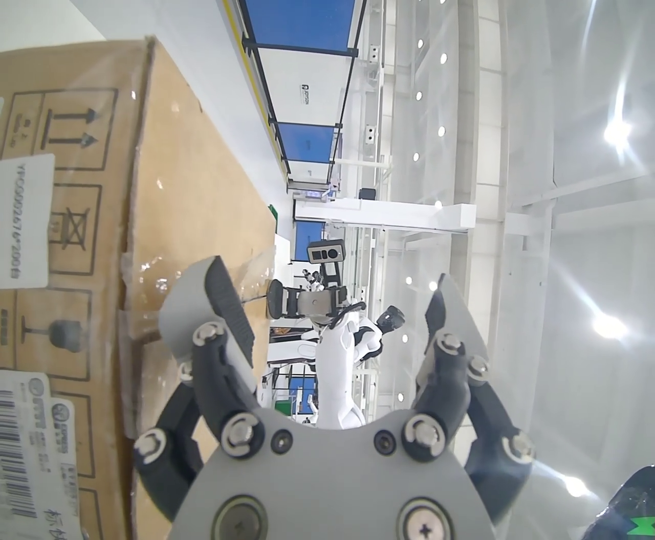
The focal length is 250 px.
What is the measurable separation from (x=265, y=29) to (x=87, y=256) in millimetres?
3089

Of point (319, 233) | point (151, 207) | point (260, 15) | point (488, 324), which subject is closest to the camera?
point (151, 207)

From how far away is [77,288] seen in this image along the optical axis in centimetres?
8.1

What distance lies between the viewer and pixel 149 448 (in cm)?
6.5

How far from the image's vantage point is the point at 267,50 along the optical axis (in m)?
2.365

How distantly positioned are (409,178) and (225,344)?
6.450 m

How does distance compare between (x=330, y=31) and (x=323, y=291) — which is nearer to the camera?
(x=323, y=291)

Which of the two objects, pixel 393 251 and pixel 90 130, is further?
pixel 393 251

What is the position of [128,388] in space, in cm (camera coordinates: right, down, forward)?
(-7.7, 4.4, 8.6)

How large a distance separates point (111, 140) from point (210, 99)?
2.266 m

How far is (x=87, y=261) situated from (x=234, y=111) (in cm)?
279.6

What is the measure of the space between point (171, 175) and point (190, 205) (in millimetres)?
21

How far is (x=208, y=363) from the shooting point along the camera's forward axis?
76 millimetres

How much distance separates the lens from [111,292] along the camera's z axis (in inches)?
3.26

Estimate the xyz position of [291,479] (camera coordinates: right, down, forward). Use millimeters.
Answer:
(-10, 47, 53)

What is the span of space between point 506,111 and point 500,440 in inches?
224.82

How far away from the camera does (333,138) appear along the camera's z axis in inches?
153.25

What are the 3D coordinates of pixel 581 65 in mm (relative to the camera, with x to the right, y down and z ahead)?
(3395, -2828, 2853)

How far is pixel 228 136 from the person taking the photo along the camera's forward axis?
220.9cm

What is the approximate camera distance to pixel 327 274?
0.443m

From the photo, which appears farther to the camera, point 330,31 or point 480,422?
point 330,31

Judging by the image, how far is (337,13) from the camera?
1955 mm

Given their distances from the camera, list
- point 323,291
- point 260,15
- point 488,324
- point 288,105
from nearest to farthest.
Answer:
point 323,291
point 260,15
point 288,105
point 488,324
